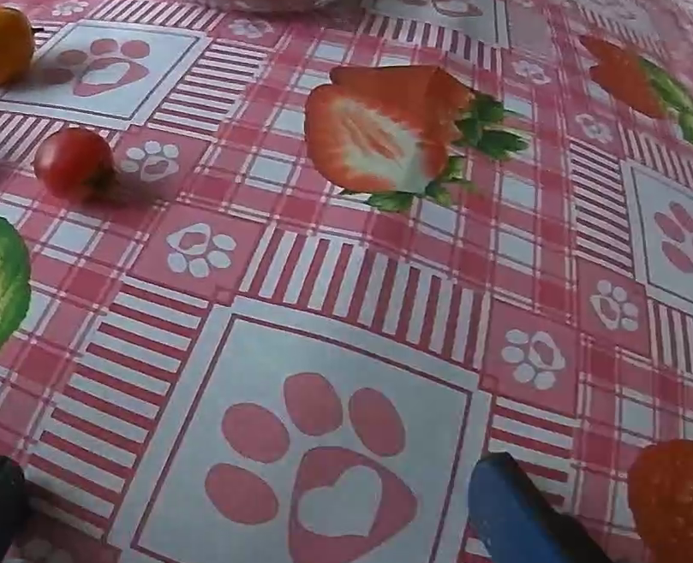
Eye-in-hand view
[INFO] range to the pink strawberry-and-paw-print tablecloth located at 345,258 (inches): 5.6
[INFO] point 480,414 distance from viewpoint (inches): 4.9
[INFO] point 545,230 z-depth (inches): 6.5
